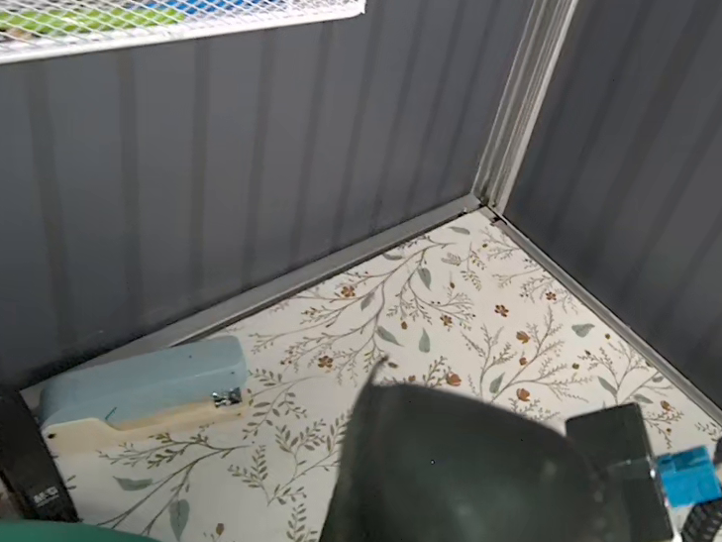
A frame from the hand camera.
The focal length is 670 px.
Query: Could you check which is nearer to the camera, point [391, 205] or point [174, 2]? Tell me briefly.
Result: Of point [391, 205] and point [174, 2], nearest the camera position is point [174, 2].
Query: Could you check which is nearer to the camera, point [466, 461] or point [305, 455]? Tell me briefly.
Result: Of point [466, 461] and point [305, 455], nearest the camera position is point [466, 461].
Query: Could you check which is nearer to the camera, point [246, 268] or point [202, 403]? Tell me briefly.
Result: Of point [246, 268] and point [202, 403], nearest the camera position is point [202, 403].
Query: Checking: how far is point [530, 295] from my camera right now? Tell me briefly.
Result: From the lens, point [530, 295] is about 77.6cm away.
